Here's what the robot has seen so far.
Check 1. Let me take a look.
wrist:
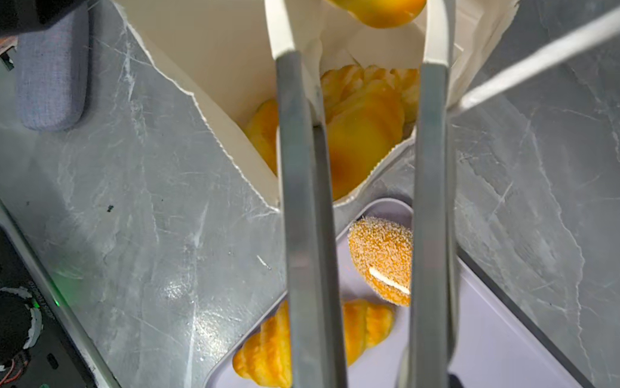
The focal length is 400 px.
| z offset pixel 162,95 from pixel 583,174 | 0.09 metres |
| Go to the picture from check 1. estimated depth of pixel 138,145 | 0.47 metres |
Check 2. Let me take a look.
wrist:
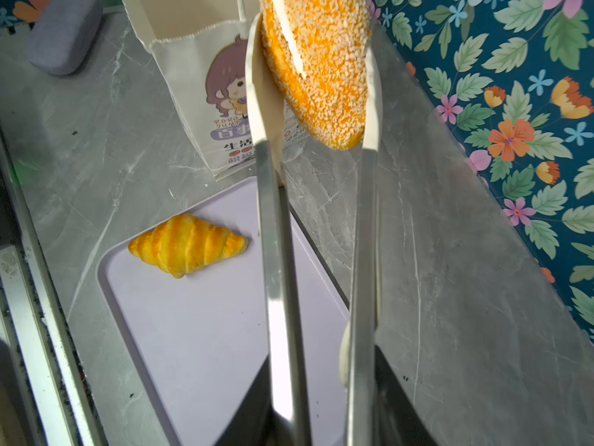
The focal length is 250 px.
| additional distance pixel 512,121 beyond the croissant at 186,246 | 0.06 metres |
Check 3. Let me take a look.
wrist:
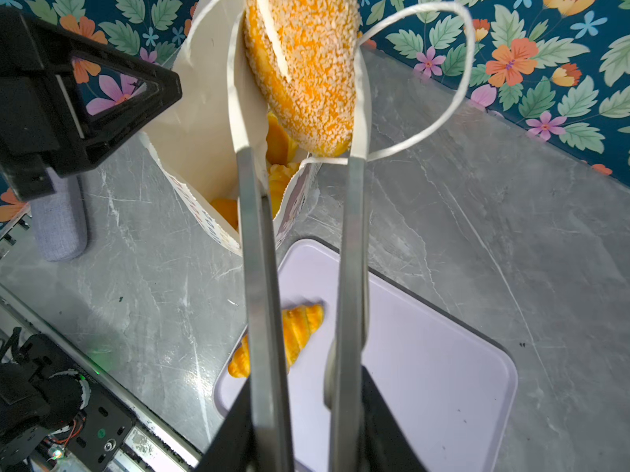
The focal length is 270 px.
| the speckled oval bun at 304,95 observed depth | 0.12 metres |
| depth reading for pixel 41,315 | 0.40 metres |
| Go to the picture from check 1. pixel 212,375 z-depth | 0.42 metres |
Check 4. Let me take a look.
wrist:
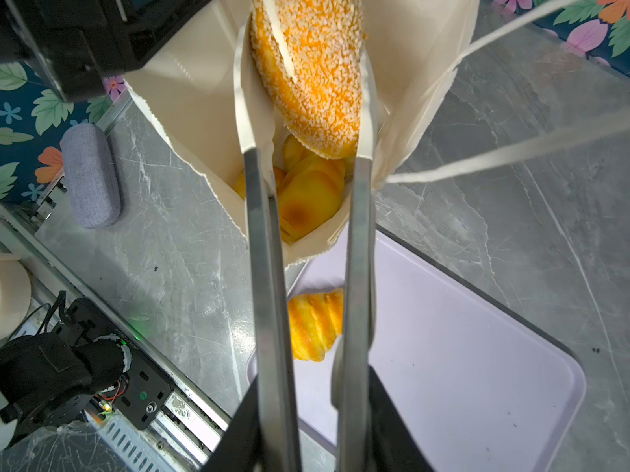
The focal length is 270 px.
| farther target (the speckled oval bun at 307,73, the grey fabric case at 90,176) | The grey fabric case |
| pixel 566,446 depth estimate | 0.35 metres |
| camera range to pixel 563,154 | 0.38 metres |
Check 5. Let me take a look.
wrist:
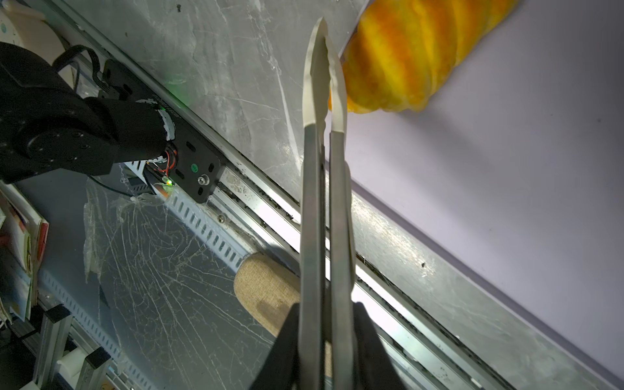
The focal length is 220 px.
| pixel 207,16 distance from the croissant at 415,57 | 0.23 metres |
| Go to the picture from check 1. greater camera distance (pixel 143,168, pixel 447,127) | Pixel 143,168 |
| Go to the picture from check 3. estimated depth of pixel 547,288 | 0.44 metres |
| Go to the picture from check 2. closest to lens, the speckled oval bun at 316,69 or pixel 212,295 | The speckled oval bun at 316,69 |
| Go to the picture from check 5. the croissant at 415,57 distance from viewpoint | 0.15 metres |
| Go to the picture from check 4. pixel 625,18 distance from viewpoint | 0.35 metres |
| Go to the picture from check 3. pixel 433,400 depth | 0.39 metres |
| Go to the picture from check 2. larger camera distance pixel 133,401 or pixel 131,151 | Pixel 131,151 |
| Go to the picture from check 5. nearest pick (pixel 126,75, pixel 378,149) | Pixel 378,149 |
